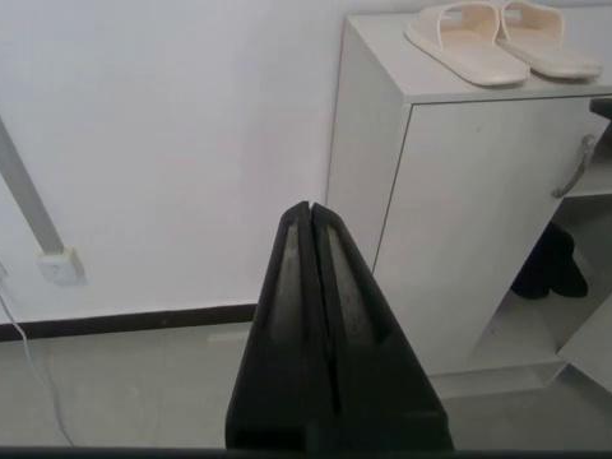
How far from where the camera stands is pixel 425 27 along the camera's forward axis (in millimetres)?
472

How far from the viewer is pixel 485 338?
0.907 m

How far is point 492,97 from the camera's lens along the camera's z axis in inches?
16.54

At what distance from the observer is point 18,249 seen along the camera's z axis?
754mm

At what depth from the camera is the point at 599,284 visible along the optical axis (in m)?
0.774

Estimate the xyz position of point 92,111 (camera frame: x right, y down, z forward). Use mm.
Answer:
(-331, -183, 618)

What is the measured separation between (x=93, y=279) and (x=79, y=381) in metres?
0.242

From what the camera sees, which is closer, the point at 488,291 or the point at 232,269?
the point at 488,291

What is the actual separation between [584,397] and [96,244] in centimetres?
113.4

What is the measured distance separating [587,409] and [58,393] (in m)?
1.185

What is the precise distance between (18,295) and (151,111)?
52.4cm

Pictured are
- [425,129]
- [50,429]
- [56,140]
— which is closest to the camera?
[425,129]

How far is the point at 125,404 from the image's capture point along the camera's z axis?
86.0 cm

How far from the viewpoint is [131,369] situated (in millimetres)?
906

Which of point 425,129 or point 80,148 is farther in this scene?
point 80,148

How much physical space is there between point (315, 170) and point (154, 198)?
0.297 metres

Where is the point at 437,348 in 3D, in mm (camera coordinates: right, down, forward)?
(240, 218, 773)

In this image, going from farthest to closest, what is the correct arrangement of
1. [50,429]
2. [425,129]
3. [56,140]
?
[50,429], [56,140], [425,129]

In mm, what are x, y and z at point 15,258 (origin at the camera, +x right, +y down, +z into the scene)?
(-568, 56, 767)

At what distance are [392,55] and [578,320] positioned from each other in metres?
0.667

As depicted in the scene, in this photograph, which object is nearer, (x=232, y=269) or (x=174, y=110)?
(x=174, y=110)

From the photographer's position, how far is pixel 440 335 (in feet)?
2.419

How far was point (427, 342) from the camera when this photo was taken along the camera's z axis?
749 mm
